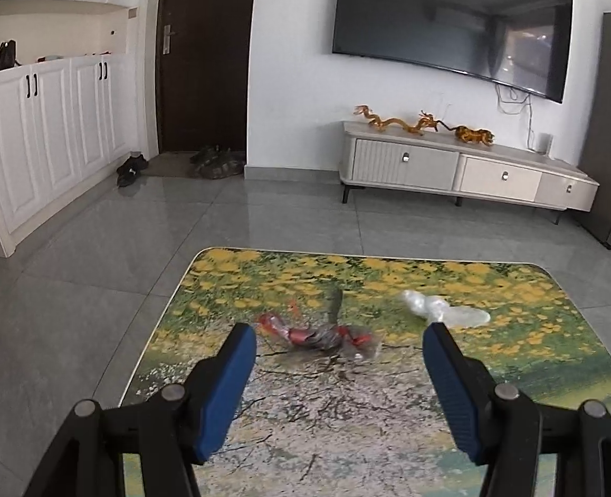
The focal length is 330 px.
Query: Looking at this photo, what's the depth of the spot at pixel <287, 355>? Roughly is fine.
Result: The camera is separated from the spot at pixel <287, 355> by 0.3 meters.
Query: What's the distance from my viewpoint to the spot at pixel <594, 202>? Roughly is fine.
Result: Measured from the camera, the spot at pixel <594, 202> is 1.6 meters away.
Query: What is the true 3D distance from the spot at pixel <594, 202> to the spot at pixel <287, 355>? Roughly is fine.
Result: The direct distance between the spot at pixel <594, 202> and the spot at pixel <287, 355> works out to 2.4 meters.
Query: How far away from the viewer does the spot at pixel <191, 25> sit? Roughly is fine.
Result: The picture puts the spot at pixel <191, 25> at a depth of 2.0 meters.
